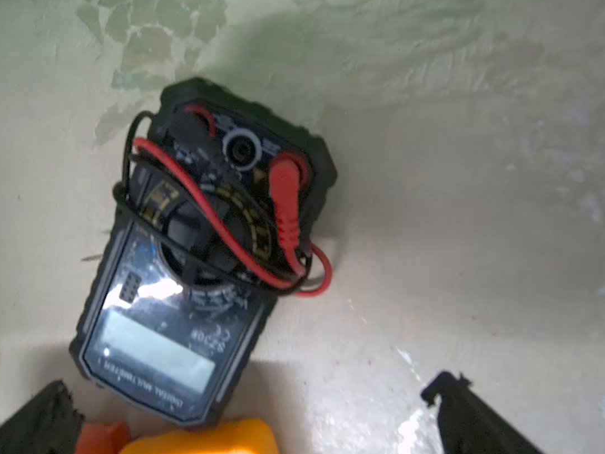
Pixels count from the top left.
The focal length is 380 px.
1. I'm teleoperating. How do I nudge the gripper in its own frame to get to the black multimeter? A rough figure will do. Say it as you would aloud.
Two centimetres to the left / one centimetre up / four centimetres forward
